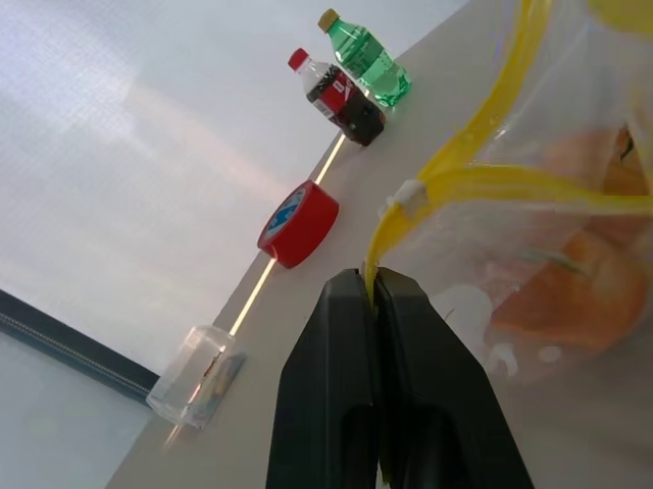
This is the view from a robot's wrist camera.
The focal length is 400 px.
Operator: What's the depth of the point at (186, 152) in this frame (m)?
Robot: 0.83 metres
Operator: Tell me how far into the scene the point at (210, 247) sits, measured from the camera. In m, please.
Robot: 0.86 metres
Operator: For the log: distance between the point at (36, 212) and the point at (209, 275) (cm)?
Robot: 33 centimetres
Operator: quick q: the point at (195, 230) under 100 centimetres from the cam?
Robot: yes
